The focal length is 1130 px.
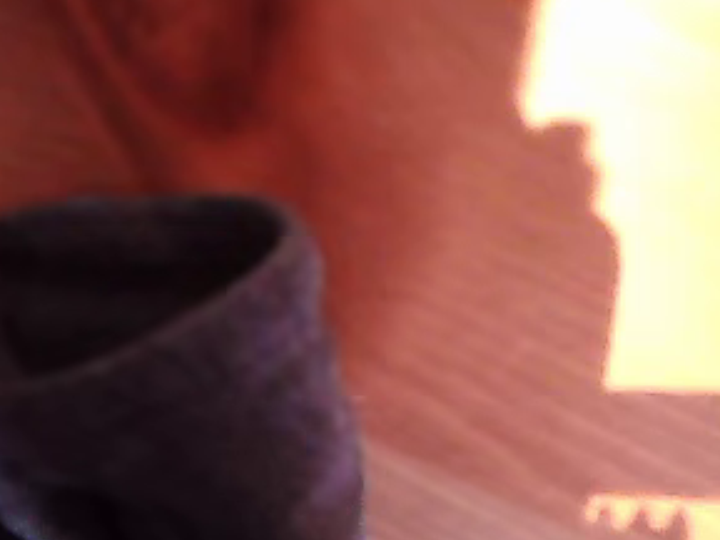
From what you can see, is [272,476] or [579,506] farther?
[579,506]

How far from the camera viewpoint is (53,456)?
0.334ft

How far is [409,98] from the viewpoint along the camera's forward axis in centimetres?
11.4

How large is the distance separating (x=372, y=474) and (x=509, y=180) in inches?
1.43

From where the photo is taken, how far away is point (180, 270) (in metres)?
0.11

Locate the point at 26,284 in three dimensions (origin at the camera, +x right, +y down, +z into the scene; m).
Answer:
(-0.034, 0.001, 0.113)

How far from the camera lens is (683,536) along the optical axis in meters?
0.13

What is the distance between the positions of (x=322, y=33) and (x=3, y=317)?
0.139 ft

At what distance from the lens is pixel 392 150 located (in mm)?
115

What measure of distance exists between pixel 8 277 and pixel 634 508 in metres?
0.07

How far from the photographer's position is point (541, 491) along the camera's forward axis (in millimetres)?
129

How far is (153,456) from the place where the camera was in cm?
10.1

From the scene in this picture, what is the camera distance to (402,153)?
0.379 ft

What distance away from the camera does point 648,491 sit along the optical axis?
12.9 centimetres

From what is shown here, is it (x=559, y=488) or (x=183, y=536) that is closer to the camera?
(x=183, y=536)

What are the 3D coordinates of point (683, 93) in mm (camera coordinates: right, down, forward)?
(31, -17, 115)

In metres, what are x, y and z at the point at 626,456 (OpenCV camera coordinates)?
(0.029, 0.021, 0.127)

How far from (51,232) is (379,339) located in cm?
3.6

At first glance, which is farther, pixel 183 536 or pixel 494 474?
pixel 494 474

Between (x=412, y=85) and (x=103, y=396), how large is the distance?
0.141 feet

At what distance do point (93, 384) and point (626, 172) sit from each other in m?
0.06
